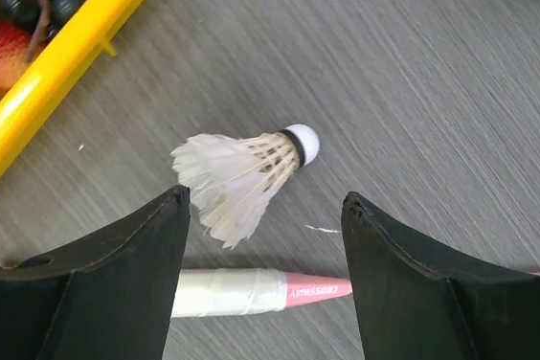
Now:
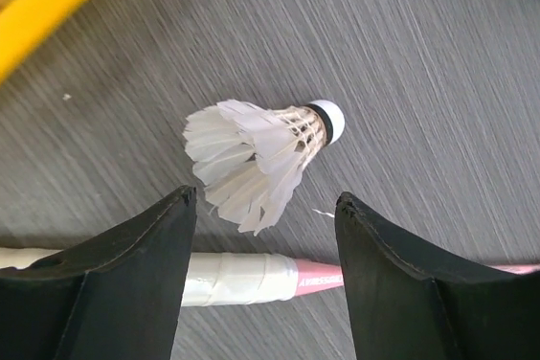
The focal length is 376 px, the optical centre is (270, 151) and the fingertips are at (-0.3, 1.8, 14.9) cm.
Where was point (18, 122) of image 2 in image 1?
[46, 170]
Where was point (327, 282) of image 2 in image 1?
[324, 293]
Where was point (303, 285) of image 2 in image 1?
[295, 296]
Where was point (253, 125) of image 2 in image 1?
[216, 154]
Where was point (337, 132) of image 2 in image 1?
[311, 152]
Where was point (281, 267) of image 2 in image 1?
[270, 279]
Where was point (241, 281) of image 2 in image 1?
[232, 292]
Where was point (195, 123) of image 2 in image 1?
[181, 157]
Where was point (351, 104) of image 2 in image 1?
[332, 125]
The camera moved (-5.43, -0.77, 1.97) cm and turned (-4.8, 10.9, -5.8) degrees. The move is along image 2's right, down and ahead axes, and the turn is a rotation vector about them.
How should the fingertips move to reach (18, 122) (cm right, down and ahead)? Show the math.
Match in image 1: (46, 170)
Lens distortion: small
With the camera's turn undone = (46, 170) rotated by (4.8, -10.9, 5.8) degrees = (-65, 109)
Disparity in x = -65 - 18 = -83 px
Pixels from centre = -65 - 270 = -335 px
Depth = (focal length · move right - pixels from centre · move ahead) / disparity = (376 · (-5.43) - (-335) · 1.97) / (-83) = (-2041.68 - (-659.95)) / (-83) = -1381.73 / (-83) = 16.6 cm
Right of the camera ≈ -11.3 cm
Down from the camera ≈ -1.3 cm
Offset = (right, down, depth) - fingertips = (-11.3, -1.3, 16.6) - (-0.3, 1.8, 14.9) = (-11.0, -3.1, 1.7) cm
Between the fingers? no
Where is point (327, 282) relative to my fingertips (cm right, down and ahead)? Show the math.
Match in image 1: (324, 293)
Lens distortion: small
With the camera's turn undone = (324, 293) rotated by (4.8, -10.9, 5.8) degrees = (239, 258)
Disparity in x = 239 - 327 = -88 px
Pixels from centre = 239 - 270 = -31 px
Depth = (focal length · move right - pixels from centre · move ahead) / disparity = (376 · (-5.43) - (-31) · 1.97) / (-88) = (-2041.68 - (-61.07)) / (-88) = -1980.61 / (-88) = 22.5 cm
Right of the camera = (x - centre x) · depth / focal length = (327 - 270) · 22.5 / 376 = 3.4 cm
Down from the camera = (y - centre y) · depth / focal length = (282 - 151) · 22.5 / 376 = 7.8 cm
Offset = (right, down, depth) - fingertips = (3.4, 7.8, 22.5) - (-0.3, 1.8, 14.9) = (3.7, 6.0, 7.6) cm
Between the fingers? no
